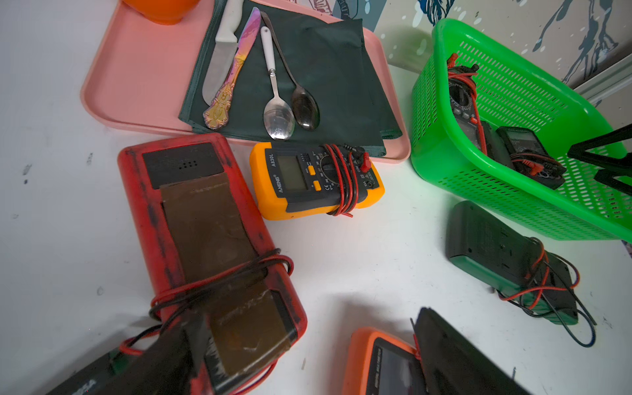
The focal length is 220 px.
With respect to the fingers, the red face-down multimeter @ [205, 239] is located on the left.
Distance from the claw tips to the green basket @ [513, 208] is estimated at 35.7 cm.
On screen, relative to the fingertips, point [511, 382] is lower.
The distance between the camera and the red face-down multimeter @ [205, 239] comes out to 16.6 cm.
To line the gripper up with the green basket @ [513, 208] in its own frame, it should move 28.3 cm right and 7.1 cm down.
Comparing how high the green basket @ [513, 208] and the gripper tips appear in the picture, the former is higher.
